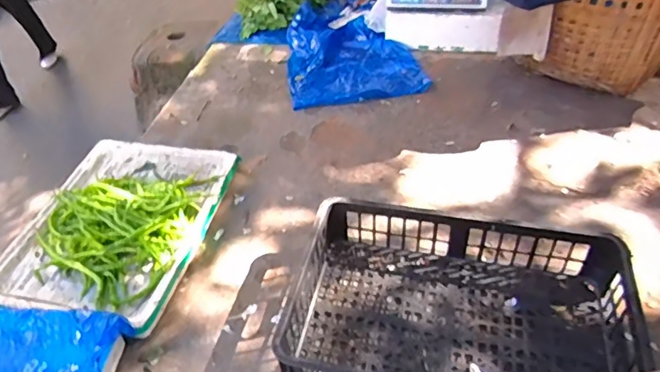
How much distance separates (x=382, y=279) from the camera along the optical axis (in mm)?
1117

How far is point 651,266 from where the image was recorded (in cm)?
115.2

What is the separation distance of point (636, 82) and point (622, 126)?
18.3 centimetres

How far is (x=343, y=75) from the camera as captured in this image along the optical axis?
1771 mm

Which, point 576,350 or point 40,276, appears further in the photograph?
point 40,276

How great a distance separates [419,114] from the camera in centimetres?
159.5

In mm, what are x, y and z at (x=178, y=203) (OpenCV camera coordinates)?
(-367, 42, 1194)

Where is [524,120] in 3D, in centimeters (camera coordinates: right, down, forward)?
(56.2, -19.1, 154.7)

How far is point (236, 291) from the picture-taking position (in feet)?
3.63

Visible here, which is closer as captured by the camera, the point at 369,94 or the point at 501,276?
the point at 501,276

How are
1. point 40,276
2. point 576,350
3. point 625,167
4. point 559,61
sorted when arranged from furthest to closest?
1. point 559,61
2. point 625,167
3. point 40,276
4. point 576,350

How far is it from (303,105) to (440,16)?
58.4 centimetres

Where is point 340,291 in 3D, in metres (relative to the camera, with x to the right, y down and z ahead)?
(0.021, 0.228, 1.096)

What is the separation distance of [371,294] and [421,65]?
994 mm

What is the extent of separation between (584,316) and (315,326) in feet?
1.74

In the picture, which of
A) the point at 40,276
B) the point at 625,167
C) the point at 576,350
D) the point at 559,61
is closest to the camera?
the point at 576,350

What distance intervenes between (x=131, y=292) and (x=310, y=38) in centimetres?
121.2

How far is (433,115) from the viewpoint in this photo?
5.158 ft

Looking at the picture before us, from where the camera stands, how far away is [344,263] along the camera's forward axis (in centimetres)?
115.1

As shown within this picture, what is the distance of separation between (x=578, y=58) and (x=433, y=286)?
0.89 m

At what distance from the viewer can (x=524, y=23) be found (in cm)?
151.8

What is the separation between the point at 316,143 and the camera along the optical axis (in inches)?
58.75

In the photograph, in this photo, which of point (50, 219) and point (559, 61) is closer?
point (50, 219)
